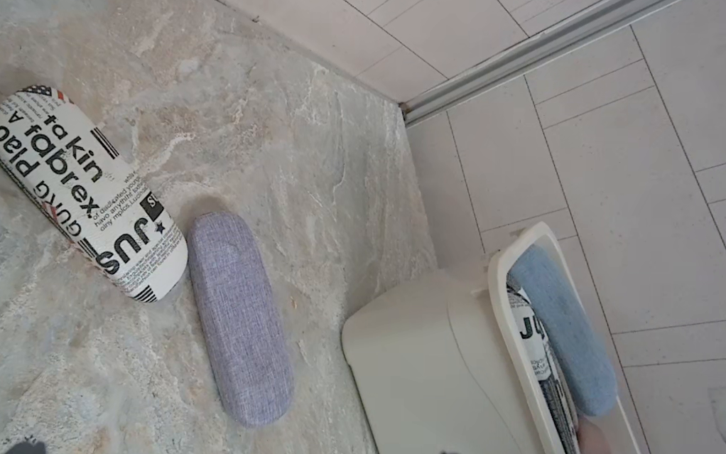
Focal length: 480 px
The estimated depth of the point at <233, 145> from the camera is 437 mm.
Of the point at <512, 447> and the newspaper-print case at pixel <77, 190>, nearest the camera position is the newspaper-print case at pixel <77, 190>.
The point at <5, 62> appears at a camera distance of 268 mm.
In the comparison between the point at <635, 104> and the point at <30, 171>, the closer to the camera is the point at <30, 171>.
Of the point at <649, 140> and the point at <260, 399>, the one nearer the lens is the point at <260, 399>.
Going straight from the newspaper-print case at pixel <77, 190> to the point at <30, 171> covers 30 mm.
